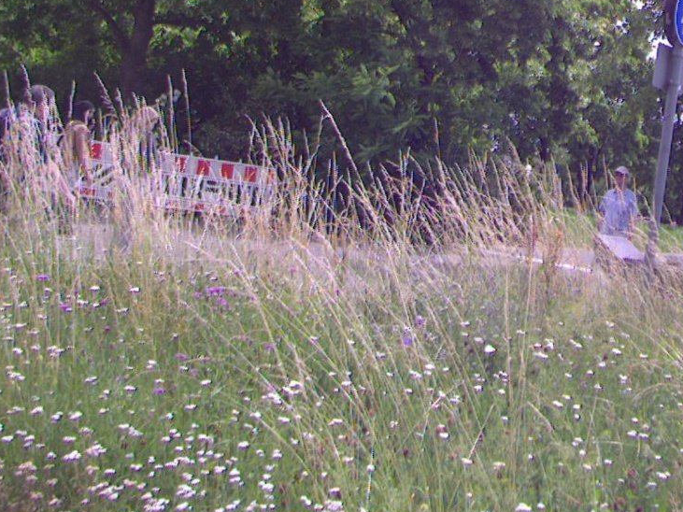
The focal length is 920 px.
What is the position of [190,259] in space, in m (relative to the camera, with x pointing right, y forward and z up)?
(-0.72, 4.85, -0.01)

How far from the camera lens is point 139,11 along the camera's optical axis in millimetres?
19367

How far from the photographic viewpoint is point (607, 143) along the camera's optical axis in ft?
145

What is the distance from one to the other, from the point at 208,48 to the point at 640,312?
53.2 feet

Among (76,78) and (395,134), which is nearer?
(395,134)

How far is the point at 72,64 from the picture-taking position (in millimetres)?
22342

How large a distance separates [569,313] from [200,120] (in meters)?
17.3

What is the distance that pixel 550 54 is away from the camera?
59.5 feet

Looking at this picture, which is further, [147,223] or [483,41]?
[483,41]

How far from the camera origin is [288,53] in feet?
60.0

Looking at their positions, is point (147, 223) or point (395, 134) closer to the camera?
point (147, 223)

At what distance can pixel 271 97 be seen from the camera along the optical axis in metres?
19.5

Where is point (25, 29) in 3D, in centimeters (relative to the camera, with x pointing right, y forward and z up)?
(-681, 2197, 487)

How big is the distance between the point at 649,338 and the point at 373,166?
449 inches

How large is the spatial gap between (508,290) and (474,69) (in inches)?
523

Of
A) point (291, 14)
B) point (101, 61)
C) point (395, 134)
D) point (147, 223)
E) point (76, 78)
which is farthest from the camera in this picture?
point (101, 61)

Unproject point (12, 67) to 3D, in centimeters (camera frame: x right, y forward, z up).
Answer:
(-677, 2112, 388)

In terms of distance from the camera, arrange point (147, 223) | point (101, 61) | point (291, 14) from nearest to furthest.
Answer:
point (147, 223)
point (291, 14)
point (101, 61)

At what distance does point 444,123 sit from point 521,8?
9.13 feet

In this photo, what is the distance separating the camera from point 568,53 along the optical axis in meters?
18.3

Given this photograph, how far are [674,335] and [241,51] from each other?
18.4m

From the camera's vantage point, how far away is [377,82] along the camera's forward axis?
1565cm

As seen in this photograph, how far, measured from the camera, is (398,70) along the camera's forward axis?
1715cm
